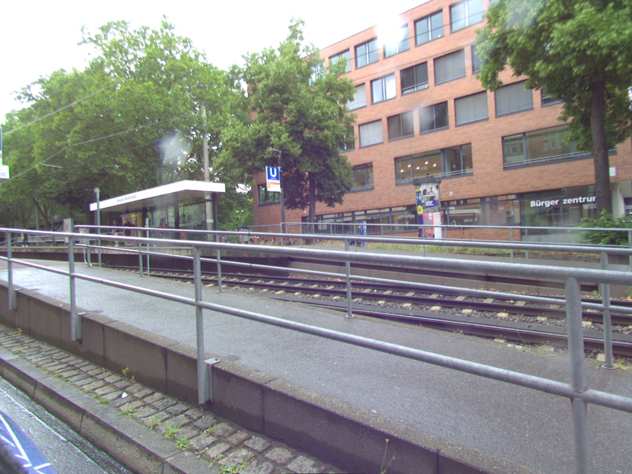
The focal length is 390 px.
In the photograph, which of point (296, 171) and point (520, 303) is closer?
point (520, 303)

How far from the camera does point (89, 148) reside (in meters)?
26.6

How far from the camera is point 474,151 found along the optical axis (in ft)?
88.0

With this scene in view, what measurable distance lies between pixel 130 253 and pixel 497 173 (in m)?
23.0

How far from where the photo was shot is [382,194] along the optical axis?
31455 mm

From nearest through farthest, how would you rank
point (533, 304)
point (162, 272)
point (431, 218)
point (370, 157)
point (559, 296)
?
1. point (533, 304)
2. point (559, 296)
3. point (162, 272)
4. point (431, 218)
5. point (370, 157)

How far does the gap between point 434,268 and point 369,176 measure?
91.5 ft

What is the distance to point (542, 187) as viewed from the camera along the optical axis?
24.3 m

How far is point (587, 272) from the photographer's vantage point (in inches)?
346

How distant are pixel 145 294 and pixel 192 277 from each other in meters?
10.8

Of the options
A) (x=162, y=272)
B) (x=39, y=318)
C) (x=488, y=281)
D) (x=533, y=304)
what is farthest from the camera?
(x=162, y=272)

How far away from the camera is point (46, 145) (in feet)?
96.3

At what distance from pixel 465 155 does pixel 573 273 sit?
24728 millimetres

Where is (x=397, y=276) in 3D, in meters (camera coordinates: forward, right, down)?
(11.79, 2.47, 1.16)

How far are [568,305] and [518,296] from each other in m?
0.99

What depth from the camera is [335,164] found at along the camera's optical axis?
23082 mm

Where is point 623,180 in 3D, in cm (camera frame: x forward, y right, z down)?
(2187, 1730, -308)

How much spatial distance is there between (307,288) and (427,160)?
75.1 ft

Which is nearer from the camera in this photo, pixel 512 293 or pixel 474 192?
pixel 512 293

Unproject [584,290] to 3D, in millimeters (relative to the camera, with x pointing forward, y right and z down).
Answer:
(8848, 6089, 1187)

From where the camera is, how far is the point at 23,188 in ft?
121

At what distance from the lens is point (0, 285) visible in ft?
21.1

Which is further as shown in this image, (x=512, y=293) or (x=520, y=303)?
(x=512, y=293)
